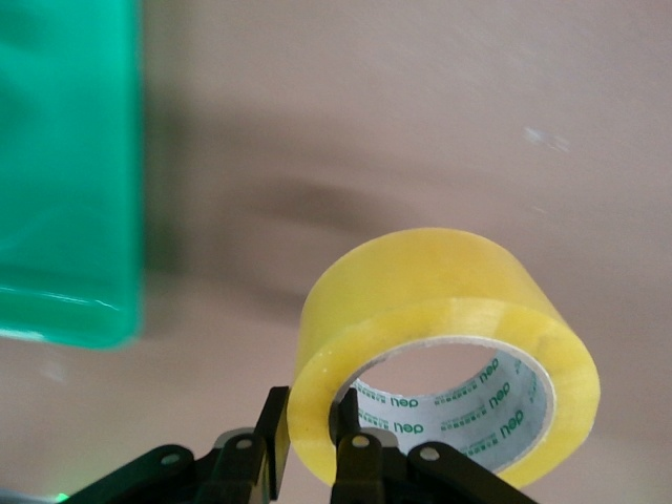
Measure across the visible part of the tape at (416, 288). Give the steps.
Real size ≈ 9.4 cm
Opposite edges: (298, 354), (591, 359)
Apparent size = sqrt((591 - 298)^2 + (359 - 354)^2) = 293 px
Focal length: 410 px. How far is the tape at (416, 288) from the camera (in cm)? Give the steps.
Depth = focal length * real size / apparent size = 410 * 9.4 / 293 = 13.2 cm
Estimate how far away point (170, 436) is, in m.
0.410
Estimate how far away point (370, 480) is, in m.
0.095
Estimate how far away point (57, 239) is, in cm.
31.5
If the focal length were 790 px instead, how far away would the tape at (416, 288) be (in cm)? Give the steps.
Depth = focal length * real size / apparent size = 790 * 9.4 / 293 = 25.3 cm
